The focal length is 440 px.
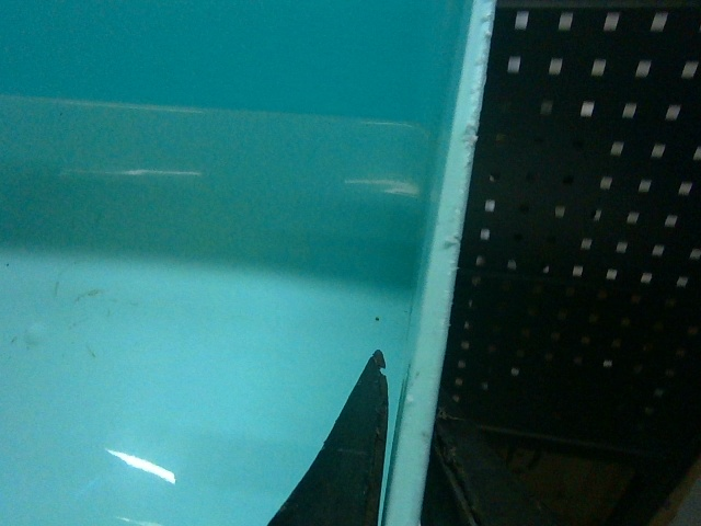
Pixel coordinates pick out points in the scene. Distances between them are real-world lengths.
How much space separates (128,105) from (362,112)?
10.3 centimetres

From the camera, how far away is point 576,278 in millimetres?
553

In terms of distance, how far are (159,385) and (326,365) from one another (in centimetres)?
6.3

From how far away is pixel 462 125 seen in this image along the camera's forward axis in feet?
0.209

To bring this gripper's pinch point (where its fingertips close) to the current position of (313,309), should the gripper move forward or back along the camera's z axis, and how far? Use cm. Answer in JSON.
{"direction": "forward", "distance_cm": 6.4}

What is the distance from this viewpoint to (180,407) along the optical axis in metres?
0.159

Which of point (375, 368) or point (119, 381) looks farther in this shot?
point (119, 381)

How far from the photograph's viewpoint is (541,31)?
1.347ft

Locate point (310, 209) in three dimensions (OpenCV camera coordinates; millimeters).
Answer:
(-19, -25, 174)

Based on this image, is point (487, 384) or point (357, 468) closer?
point (357, 468)

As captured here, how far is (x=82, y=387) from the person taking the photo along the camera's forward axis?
0.164 m

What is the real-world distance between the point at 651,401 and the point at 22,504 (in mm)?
755

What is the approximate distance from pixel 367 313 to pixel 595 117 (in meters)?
0.404

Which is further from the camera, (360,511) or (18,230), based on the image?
(18,230)

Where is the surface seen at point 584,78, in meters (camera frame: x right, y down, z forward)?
(0.221, -0.189, 0.424)

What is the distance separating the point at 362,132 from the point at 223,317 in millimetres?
91

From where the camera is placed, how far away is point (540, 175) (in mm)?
486

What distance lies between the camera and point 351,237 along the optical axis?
6.73 inches

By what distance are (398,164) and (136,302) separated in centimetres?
11.6

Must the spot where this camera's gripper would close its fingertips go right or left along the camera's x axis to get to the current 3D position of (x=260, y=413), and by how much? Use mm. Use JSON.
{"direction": "left", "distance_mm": 44}

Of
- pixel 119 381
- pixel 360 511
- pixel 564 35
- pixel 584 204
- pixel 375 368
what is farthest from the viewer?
pixel 584 204

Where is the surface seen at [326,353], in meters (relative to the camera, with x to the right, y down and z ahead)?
(-0.011, 0.030, 0.161)

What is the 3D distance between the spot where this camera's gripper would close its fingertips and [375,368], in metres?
0.011

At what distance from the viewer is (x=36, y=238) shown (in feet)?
0.590

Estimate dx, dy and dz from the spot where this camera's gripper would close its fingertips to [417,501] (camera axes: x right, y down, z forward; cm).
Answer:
(0.1, 1.4, -3.1)

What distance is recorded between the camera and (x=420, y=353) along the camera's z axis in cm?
7.3

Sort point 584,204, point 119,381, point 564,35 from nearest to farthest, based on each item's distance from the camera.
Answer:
1. point 119,381
2. point 564,35
3. point 584,204
